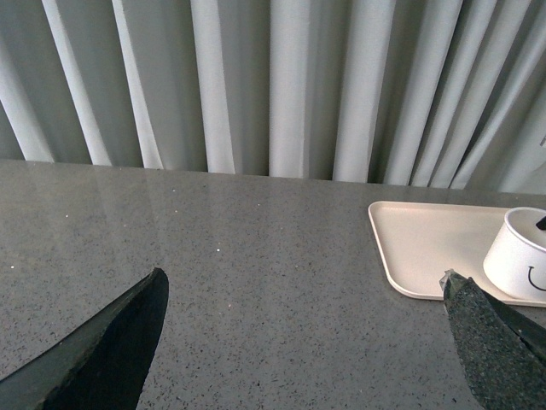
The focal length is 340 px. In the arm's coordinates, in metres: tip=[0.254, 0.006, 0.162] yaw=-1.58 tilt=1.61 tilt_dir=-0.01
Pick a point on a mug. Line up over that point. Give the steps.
Mug: pixel (518, 257)
Where the gripper would land: below the picture
Error right in the picture ~ 0.288 m
Error up in the picture ~ 0.248 m
Picture right, in the arm's axes = (cos(yaw), sin(yaw)) = (cos(-1.58), sin(-1.58)) = (-0.009, -1.000)
Picture up, in the arm's axes = (-sin(yaw), cos(yaw)) = (1.000, -0.009)
Move = error right * picture right + error up * picture up = 0.288 * (-0.009, -1.000) + 0.248 * (1.000, -0.009) = (0.245, -0.290) m
Goal = tip + move = (0.254, 0.006) + (0.245, -0.290) = (0.499, -0.284) m
Distance to move = sqrt(0.245**2 + (-0.290)**2) = 0.380 m
Already lined up (within 0.02 m)? 0.380 >= 0.02, so no
